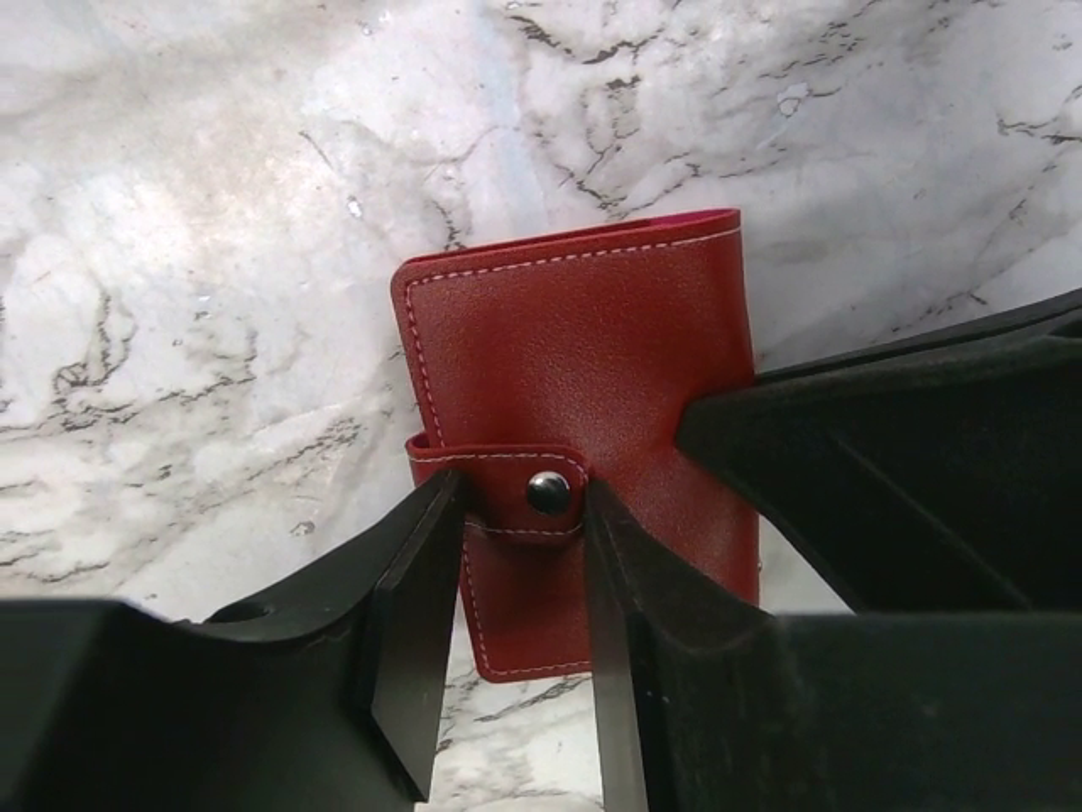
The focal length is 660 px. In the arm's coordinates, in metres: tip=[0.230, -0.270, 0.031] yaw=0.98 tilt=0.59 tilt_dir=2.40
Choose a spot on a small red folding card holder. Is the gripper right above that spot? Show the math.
Small red folding card holder: at (562, 351)
Where the gripper would land: (513, 467)
Offset right in the image ≈ 0.010 m
Offset up in the image ≈ 0.033 m
Image right, in the arm's axes = (cos(yaw), sin(yaw)) = (cos(0.98), sin(0.98)) = (0.557, 0.830)
Image up, in the arm's axes = (-sin(yaw), cos(yaw)) = (-0.830, 0.557)
Move = offset right × image right + offset up × image up = 0.010 × (0.557, 0.830) + 0.033 × (-0.830, 0.557) = (-0.022, 0.027) m
Goal = tip + move = (0.230, -0.270) + (-0.022, 0.027) = (0.208, -0.243) m
Distance to move = √((-0.022)² + 0.027²) = 0.035 m
Lined up (within 0.02 m)? 0.035 ≥ 0.02, so no
